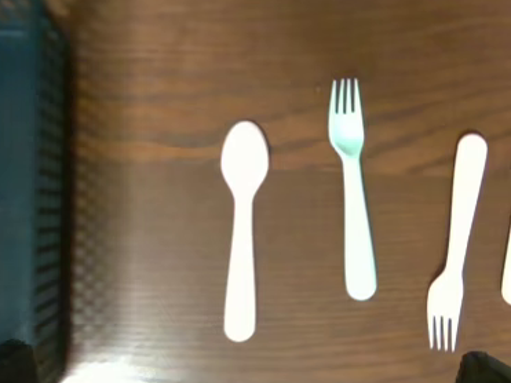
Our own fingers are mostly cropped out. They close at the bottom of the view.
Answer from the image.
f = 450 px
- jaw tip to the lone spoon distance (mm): 235
